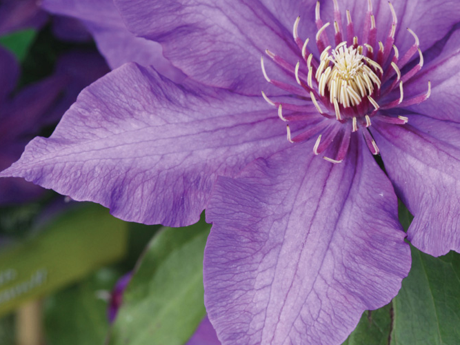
* **the flower center @ [345, 83] width across:** 4 cm
